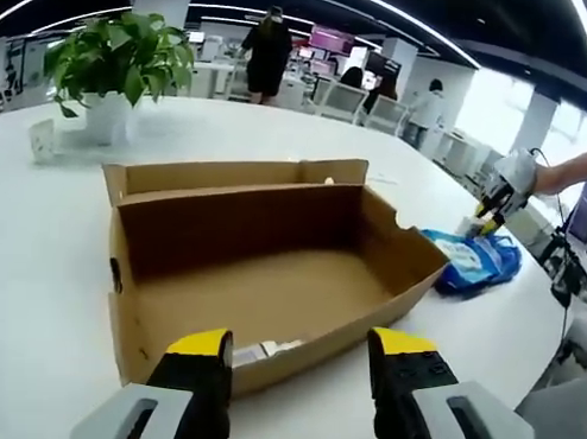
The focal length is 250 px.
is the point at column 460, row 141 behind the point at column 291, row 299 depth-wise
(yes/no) yes
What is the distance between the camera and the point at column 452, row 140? I'd estimate 12 ft.
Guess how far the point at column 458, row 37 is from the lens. The depth is 11 ft.
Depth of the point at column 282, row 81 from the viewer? Maybe 9 ft.
